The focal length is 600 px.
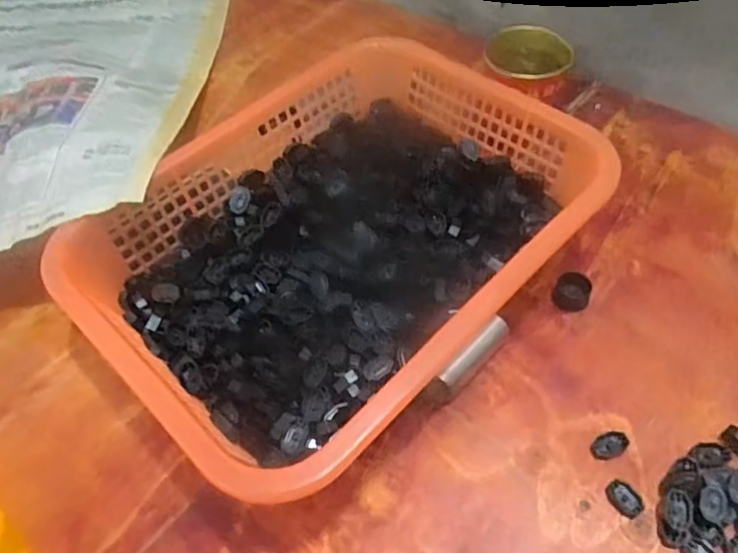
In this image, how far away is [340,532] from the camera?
36.2 cm

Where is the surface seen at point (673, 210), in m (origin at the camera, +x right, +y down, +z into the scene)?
(0.247, -0.053, 0.491)

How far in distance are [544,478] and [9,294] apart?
15.81 inches

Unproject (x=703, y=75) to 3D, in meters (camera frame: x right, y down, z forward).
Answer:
(0.298, -0.179, 0.539)

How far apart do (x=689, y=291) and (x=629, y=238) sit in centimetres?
6.0

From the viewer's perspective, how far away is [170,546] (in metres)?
0.366

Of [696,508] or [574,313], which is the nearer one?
[696,508]

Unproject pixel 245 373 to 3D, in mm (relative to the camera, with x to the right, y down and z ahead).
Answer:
(-78, 61, 381)

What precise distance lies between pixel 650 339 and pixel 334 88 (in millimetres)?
313

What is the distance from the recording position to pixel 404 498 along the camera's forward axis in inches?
14.61

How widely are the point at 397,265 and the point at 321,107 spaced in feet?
0.525

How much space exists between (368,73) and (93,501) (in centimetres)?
38.7

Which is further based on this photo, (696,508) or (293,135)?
(293,135)

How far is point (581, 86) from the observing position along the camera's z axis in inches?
22.91

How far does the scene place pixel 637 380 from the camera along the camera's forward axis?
40.5 centimetres

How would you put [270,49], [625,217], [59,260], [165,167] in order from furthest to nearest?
[270,49] > [625,217] > [165,167] > [59,260]

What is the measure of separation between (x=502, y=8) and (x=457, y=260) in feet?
1.093

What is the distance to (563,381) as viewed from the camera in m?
0.410

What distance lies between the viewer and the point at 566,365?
41.7 centimetres

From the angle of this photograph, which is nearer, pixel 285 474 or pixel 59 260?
pixel 285 474

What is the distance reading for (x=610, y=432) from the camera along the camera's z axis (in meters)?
0.378

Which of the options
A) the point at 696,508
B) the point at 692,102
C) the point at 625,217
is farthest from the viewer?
the point at 692,102

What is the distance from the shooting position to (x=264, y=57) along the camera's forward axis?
25.75 inches
